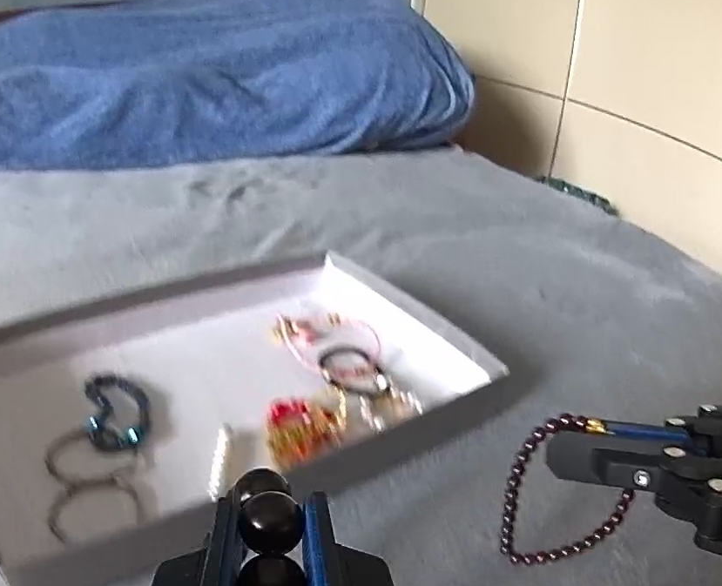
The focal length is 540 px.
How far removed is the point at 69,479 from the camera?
0.23m

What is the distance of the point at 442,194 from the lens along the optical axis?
0.85m

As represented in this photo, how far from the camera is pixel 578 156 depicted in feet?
5.11

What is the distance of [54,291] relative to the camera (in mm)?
411

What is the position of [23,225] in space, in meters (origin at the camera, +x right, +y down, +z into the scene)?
(-0.387, -0.093, 0.537)

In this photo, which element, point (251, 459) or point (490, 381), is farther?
point (490, 381)

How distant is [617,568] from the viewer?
0.757ft

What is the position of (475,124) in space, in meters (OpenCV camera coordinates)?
(0.434, -0.633, 1.906)

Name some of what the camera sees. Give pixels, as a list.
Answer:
- dark red bead bracelet (522, 495)

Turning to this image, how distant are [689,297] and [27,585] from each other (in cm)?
74.2

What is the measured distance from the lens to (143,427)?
0.892 feet

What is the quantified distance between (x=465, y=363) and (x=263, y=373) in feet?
0.44

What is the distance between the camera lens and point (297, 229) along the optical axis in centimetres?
60.7

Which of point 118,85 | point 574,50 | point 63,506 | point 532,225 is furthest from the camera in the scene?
point 574,50

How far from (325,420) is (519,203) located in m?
0.69

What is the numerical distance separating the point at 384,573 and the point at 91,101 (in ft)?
3.27

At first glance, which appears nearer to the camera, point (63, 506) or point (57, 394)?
point (63, 506)

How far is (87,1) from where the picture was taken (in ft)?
4.53
